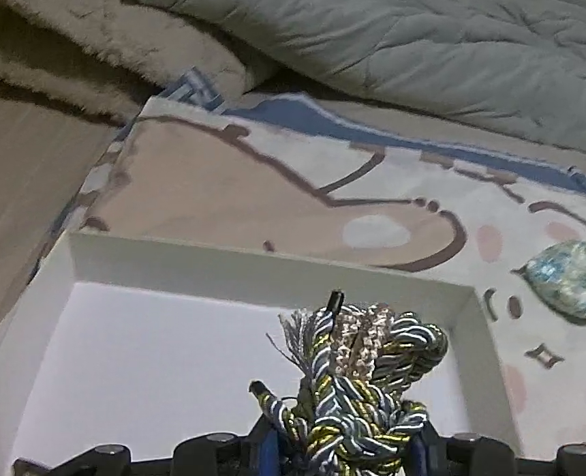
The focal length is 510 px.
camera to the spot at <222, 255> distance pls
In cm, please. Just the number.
35.3
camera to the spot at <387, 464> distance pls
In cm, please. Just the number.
11.8
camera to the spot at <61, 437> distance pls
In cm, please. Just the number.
27.2
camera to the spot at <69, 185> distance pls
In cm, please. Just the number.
48.2
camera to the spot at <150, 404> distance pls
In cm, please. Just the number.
30.1
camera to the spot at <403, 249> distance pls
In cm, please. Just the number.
45.1
